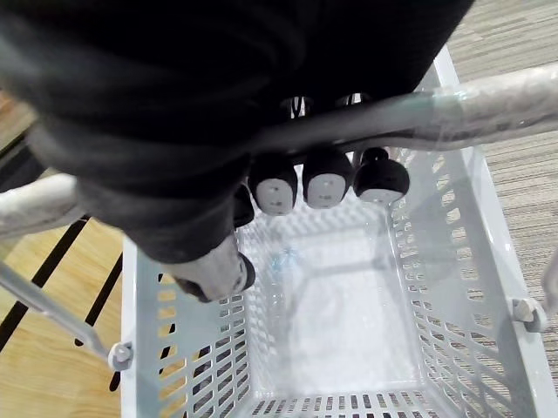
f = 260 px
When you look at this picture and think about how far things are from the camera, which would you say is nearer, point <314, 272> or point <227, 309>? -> point <227, 309>
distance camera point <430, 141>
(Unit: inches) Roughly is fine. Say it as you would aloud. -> three inches
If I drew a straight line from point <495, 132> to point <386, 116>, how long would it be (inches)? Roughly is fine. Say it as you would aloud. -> one inch
